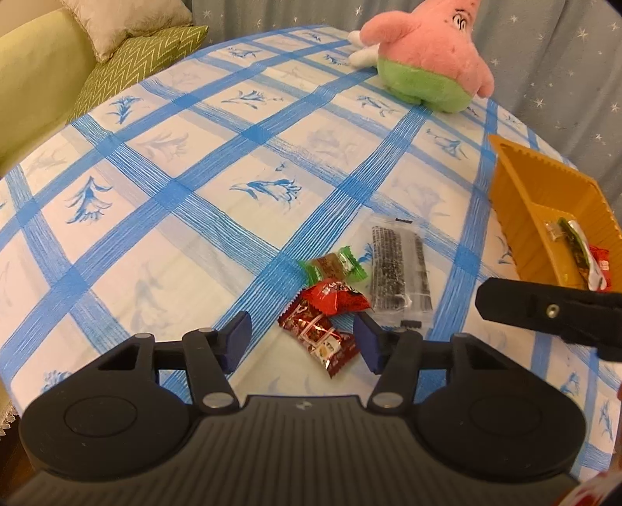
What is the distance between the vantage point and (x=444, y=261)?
0.227 metres

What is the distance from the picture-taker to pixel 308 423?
0.053m

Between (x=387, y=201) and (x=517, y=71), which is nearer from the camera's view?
(x=387, y=201)

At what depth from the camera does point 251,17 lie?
72.5cm

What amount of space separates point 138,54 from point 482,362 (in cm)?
96.8

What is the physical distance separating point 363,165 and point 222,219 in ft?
0.486

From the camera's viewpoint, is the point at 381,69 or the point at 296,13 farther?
the point at 296,13

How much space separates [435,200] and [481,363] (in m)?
0.224

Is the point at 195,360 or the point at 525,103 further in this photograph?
the point at 525,103

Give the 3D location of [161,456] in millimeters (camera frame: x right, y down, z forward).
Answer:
(-27, 40, 39)

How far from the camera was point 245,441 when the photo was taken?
1.85 inches

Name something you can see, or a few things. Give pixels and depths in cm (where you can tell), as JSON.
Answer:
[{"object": "dark red snack packet", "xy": [319, 343], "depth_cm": 16.0}, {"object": "bench", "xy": [175, 202], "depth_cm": 21.6}, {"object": "red candy", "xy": [336, 297], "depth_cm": 16.6}, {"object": "clear seaweed pack", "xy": [400, 268]}]

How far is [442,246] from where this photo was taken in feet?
0.773

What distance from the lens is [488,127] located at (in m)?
0.411

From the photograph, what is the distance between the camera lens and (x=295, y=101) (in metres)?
0.327

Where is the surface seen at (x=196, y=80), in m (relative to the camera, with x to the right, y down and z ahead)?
(-0.147, -0.227, 0.332)

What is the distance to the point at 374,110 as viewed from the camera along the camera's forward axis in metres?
0.342

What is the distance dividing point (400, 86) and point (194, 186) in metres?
0.313
